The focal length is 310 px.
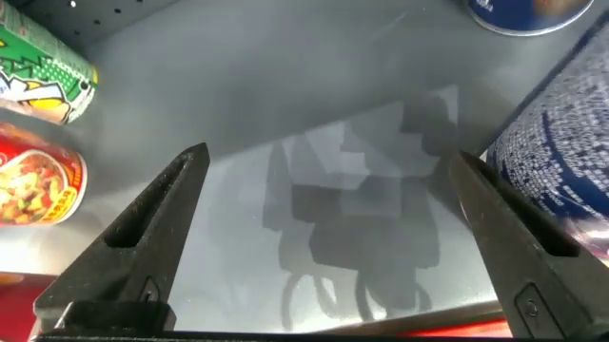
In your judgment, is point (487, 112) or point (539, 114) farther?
point (487, 112)

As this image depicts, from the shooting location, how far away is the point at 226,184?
0.216m

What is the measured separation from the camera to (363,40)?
20.8 cm

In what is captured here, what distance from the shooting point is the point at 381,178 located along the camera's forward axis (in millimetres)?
185

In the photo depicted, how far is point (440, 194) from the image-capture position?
0.173 metres

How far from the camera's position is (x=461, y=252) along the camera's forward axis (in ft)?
0.531

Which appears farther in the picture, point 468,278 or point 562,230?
point 468,278

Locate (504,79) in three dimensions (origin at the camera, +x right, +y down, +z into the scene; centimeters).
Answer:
(11.3, -5.4, 17.6)

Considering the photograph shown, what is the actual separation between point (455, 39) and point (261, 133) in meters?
0.137

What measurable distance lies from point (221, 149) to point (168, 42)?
11.9cm

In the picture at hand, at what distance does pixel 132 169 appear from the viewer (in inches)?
9.71

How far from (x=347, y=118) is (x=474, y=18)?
9.7 cm

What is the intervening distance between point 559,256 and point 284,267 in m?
0.142

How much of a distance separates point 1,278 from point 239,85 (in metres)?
0.193

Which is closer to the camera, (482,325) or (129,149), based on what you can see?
(482,325)

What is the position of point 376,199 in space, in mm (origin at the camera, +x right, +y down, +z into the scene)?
(42, 15, 183)

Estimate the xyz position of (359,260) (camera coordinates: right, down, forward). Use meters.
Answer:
(0.031, 0.049, 0.178)

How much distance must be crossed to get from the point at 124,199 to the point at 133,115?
71 millimetres

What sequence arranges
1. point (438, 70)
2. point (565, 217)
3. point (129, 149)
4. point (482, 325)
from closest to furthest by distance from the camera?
point (565, 217)
point (482, 325)
point (438, 70)
point (129, 149)

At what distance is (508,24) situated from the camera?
0.584 feet

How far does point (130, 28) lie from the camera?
28.5 cm

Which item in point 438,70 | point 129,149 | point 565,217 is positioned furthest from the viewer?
point 129,149

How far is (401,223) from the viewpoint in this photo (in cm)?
17.6
